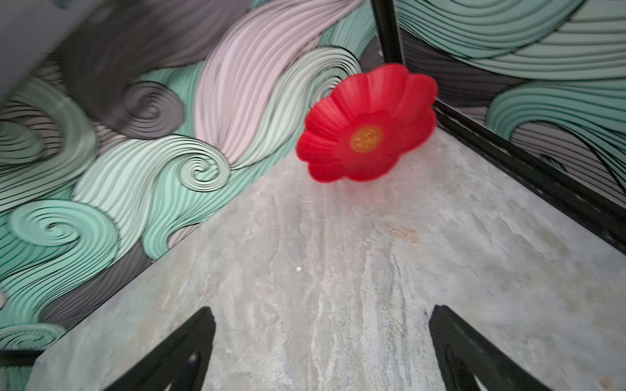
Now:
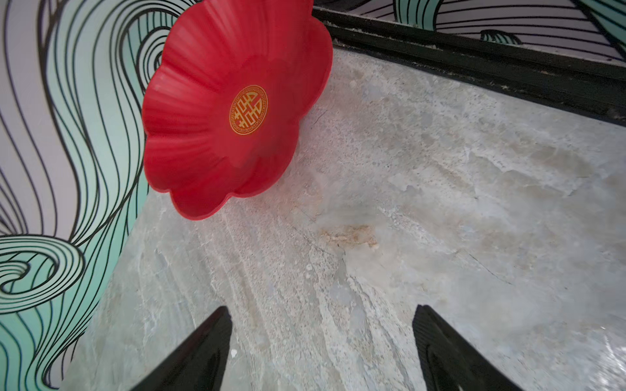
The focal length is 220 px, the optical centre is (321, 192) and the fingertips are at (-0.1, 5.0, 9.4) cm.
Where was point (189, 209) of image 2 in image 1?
[316, 175]
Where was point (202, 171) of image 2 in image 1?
[326, 161]
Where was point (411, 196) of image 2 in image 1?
[450, 225]
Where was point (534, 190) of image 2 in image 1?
[528, 250]
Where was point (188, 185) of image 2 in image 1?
[316, 164]
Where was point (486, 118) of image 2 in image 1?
[515, 200]
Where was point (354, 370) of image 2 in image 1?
[373, 306]
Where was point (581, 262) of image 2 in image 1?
[541, 300]
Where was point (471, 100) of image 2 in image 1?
[510, 187]
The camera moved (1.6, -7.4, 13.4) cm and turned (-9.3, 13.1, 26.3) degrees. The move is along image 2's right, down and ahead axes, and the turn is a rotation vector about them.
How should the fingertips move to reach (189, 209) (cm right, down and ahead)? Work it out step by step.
In image 1: (316, 175)
Lens distortion: small
With the camera's turn undone = (316, 175) rotated by (9.3, -13.1, -26.3) degrees = (249, 154)
Disparity in x = 249 - 189 = 60 px
Pixels from centre = 249 - 321 = -72 px
Depth = (focal length · move right - pixels from centre · move ahead) / disparity = (220 · 1.6 - (-72) · 13.4) / 60 = (352 - (-964.8)) / 60 = 1316.8 / 60 = 21.9 cm
Right of the camera = (x - centre x) · depth / focal length = (189 - 321) · 21.9 / 220 = -13.1 cm
Down from the camera = (y - centre y) · depth / focal length = (209 - 192) · 21.9 / 220 = 1.7 cm
From the fingertips = (right, down, depth) - fingertips = (-13.1, 1.7, 21.9) - (-0.1, 5.0, 9.4) = (-13.0, -3.3, 12.5) cm
Would closing now pinch that exact spot? no
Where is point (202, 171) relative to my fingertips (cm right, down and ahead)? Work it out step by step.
In image 1: (326, 161)
Lens distortion: small
With the camera's turn undone = (326, 161) rotated by (9.3, -13.1, -26.3) degrees = (252, 136)
Disparity in x = 252 - 202 = 50 px
Pixels from centre = 252 - 321 = -69 px
Depth = (focal length · move right - pixels from centre · move ahead) / disparity = (220 · 1.6 - (-69) · 13.4) / 50 = (352 - (-924.6)) / 50 = 1276.6 / 50 = 25.5 cm
Right of the camera ≈ -13.8 cm
Down from the camera ≈ -2.3 cm
From the fingertips = (right, down, depth) - fingertips = (-13.8, -2.3, 25.5) - (-0.1, 5.0, 9.4) = (-13.7, -7.3, 16.1) cm
Would closing now pinch that exact spot? no
